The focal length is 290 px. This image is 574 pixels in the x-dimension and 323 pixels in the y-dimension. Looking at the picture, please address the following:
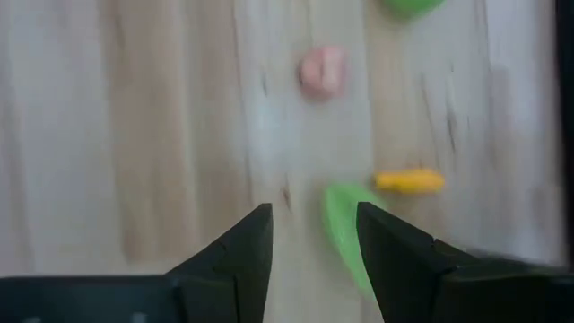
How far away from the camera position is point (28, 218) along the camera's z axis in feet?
0.506

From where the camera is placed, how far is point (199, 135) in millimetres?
183

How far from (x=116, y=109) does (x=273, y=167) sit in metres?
0.101

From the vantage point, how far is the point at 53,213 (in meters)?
0.158

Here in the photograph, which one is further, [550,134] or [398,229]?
[550,134]

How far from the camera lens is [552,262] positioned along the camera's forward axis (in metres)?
0.298

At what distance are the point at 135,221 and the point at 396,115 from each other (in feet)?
0.660

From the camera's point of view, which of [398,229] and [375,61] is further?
[375,61]

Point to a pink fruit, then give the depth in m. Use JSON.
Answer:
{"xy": [320, 73], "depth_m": 0.192}

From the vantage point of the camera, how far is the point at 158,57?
175 millimetres

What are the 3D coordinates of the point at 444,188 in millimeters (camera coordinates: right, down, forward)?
(135, 22, 250)

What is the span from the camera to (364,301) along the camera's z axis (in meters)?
0.223

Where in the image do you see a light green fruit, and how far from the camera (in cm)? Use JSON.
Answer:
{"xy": [345, 228], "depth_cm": 18.8}

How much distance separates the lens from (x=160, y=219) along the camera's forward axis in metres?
0.175

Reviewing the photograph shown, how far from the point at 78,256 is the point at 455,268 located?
18.5cm

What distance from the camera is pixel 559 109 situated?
0.989ft

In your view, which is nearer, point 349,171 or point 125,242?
point 125,242

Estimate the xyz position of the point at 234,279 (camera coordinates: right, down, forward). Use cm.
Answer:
(-1.2, 2.5, 6.2)

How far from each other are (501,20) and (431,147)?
149 mm
